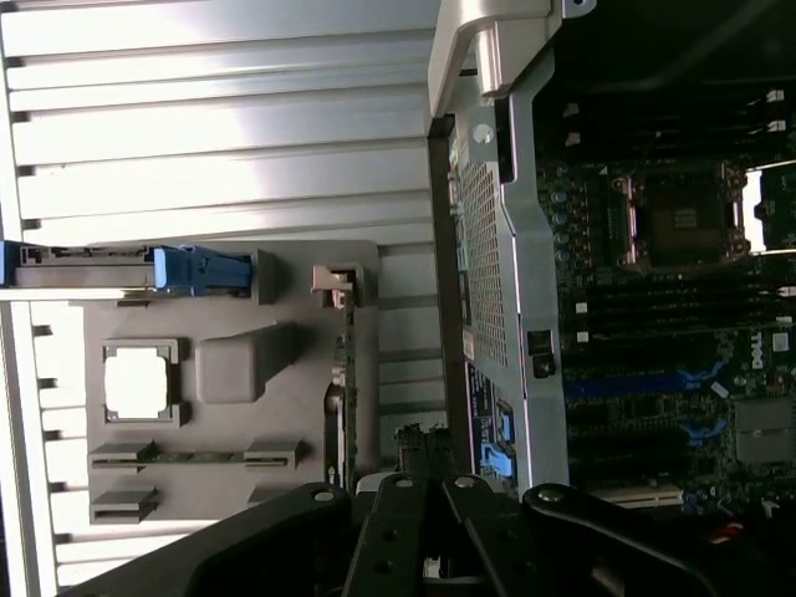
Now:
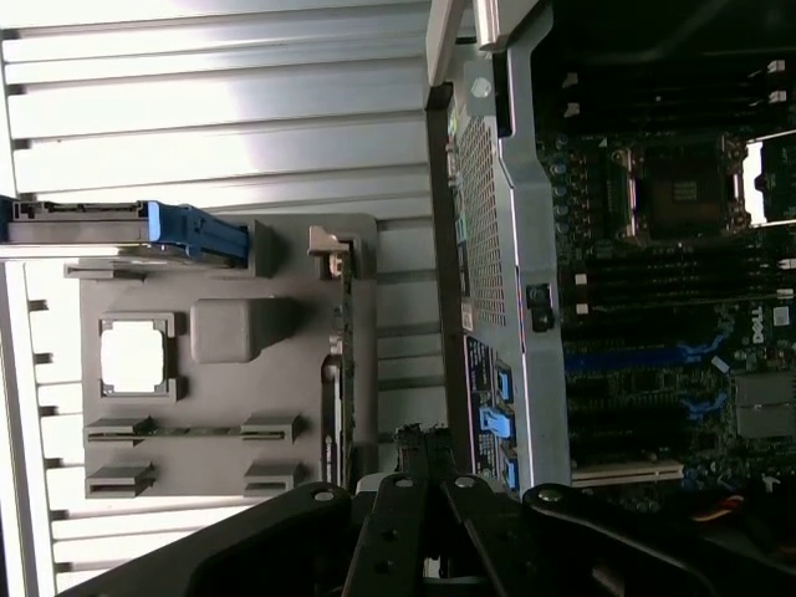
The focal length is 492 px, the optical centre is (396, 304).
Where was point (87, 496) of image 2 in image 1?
[92, 522]
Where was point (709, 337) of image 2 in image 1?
[709, 363]
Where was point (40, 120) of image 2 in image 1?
[45, 146]
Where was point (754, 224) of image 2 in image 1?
[753, 252]
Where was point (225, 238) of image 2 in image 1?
[229, 271]
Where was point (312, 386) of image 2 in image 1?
[315, 411]
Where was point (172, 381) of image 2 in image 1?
[175, 407]
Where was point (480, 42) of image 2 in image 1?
[482, 88]
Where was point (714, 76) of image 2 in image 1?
[714, 104]
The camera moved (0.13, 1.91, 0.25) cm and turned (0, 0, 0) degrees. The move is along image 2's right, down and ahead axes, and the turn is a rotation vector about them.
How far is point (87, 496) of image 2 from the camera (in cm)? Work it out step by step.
Same point in image 1: (92, 522)
Lens distortion: small
Without the rotation = (92, 522) rotated by (0, 0, 0) degrees = (92, 522)
Shift in y = 522 - 496 = 26 px
Pixels from centre = 522 - 304 = 218 px
Depth = (focal length · move down - pixels from centre · move ahead) / shift = (492 · 1.91 - 218 · 0.25) / 26 = (939.72 - 54.5) / 26 = 885.22 / 26 = 34.0 cm
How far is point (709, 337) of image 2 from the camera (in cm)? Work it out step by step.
Same point in image 1: (709, 363)
Lens distortion: small
Without the rotation = (709, 363) rotated by (0, 0, 0) degrees = (709, 363)
Shift in y = 363 - 337 = 26 px
Pixels from centre = 363 - 304 = 59 px
Depth = (focal length · move down - pixels from centre · move ahead) / shift = (492 · 1.91 - 59 · 0.25) / 26 = (939.72 - 14.75) / 26 = 924.97 / 26 = 35.6 cm
